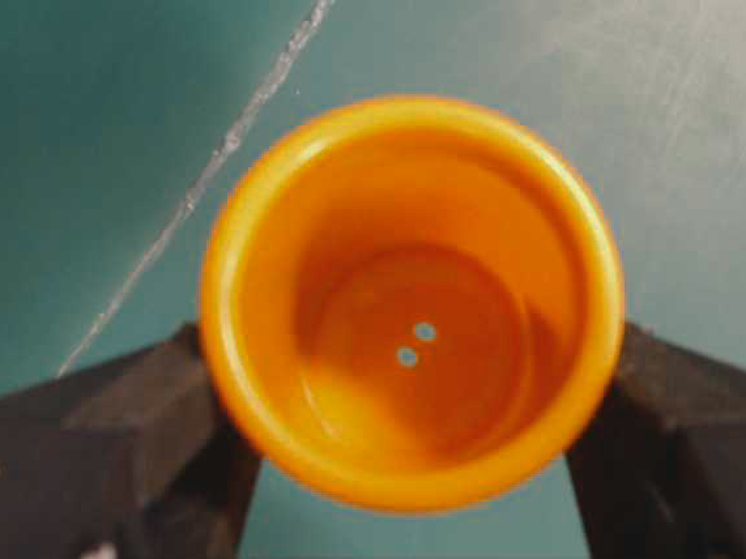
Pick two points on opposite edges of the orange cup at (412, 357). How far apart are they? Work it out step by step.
Actual size ≈ 5.5 cm
Edges: (412, 97), (412, 511)
Apparent size = 511 - 97 = 414 px
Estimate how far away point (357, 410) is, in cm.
15.2
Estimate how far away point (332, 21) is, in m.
0.294
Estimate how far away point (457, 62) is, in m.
0.294
